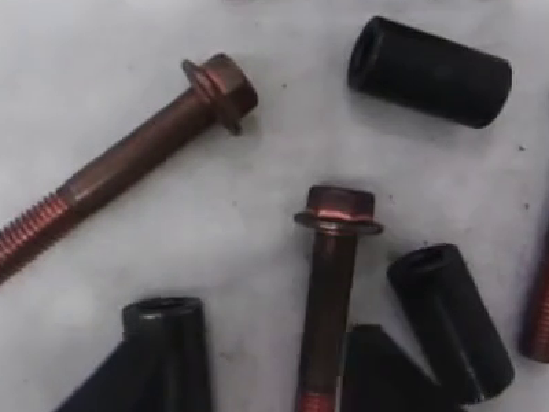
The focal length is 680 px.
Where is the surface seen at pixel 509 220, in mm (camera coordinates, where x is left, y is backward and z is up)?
(-59, -174, -4)

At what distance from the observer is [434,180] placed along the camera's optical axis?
17.0 centimetres

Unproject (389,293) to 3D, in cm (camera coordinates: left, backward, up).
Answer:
(-2.8, -16.7, -2.1)

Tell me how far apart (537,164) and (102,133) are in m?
0.109

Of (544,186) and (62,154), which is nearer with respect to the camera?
(62,154)

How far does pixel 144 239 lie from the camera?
0.154 meters

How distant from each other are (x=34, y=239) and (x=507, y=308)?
115 mm

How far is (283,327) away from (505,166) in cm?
6.9

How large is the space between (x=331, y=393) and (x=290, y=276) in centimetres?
2.8

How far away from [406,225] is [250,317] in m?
0.045

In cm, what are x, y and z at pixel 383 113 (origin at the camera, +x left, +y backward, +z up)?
(-2.7, -16.6, 2.3)

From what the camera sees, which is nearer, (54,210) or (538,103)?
(54,210)

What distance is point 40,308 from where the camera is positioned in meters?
0.149

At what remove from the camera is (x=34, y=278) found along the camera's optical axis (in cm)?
14.8

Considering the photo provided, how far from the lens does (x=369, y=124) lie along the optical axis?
0.166 metres

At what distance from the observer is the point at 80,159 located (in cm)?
15.0

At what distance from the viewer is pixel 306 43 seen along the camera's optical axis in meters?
0.162

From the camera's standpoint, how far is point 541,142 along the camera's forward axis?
0.176 metres

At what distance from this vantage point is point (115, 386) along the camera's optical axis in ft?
0.301

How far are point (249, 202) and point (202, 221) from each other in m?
0.012

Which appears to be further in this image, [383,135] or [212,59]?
[383,135]
